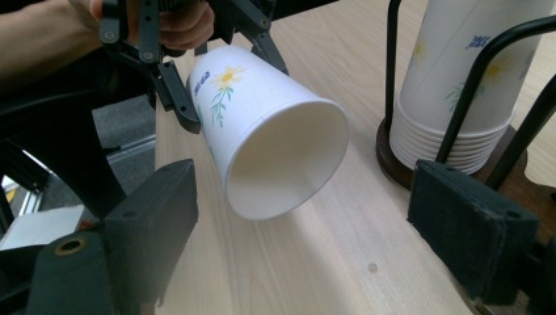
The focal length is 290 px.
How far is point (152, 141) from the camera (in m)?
1.374
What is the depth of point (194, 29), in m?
0.208
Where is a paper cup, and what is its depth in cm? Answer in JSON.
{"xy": [299, 131], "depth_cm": 13.9}
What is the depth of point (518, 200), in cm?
18.9
